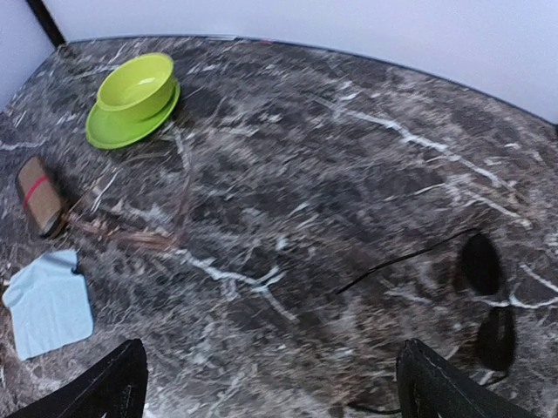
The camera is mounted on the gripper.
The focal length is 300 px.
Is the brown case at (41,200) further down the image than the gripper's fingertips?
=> No.
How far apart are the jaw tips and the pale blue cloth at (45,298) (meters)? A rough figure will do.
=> Estimated at 0.33 meters.
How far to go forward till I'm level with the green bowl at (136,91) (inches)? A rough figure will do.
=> About 15 inches, forward only.
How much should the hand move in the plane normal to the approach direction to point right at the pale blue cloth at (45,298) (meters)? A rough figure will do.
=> In the gripper's frame, pointing the fingers straight at the pale blue cloth at (45,298) calls for a shift of 0.27 meters left and 0.13 meters down.
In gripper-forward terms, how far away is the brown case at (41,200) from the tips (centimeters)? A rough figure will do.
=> 21 centimeters in the pointing direction.
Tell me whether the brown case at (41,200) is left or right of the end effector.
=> left
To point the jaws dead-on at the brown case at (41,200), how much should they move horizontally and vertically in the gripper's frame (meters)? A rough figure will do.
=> The sideways and vertical offset from the gripper's axis to the brown case at (41,200) is 0.29 meters left and 0.03 meters down.
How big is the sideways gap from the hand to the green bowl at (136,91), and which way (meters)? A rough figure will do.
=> Roughly 0.20 meters left for the green bowl at (136,91).
